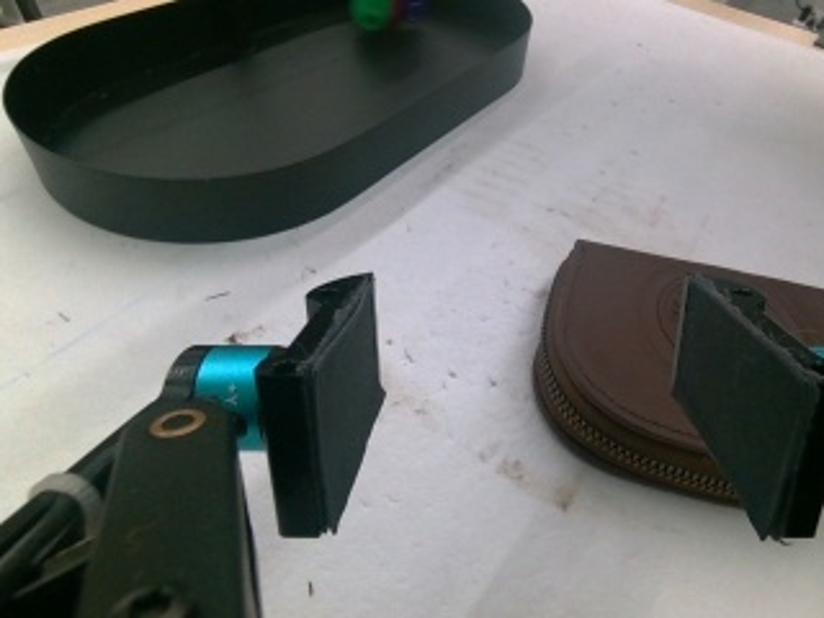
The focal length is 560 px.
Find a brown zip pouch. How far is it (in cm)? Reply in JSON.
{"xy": [606, 356], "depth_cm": 16.9}
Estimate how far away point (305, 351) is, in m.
0.077
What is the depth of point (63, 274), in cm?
19.9
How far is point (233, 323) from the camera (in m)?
0.194
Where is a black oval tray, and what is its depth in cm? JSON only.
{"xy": [212, 117], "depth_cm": 27.9}
